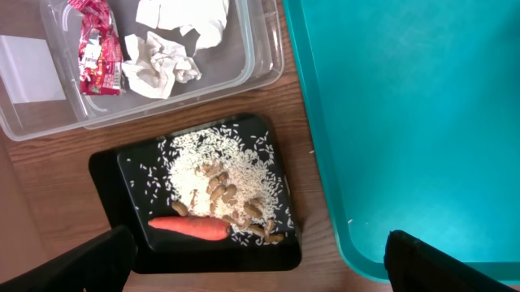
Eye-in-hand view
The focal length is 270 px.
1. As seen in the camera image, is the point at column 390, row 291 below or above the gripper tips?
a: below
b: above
a
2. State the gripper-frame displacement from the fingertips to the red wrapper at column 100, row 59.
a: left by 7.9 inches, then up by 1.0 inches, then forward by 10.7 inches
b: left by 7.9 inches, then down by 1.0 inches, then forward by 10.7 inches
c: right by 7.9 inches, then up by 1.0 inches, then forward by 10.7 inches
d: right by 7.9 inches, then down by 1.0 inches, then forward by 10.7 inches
a
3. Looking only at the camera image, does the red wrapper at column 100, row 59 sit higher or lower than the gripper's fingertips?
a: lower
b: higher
b
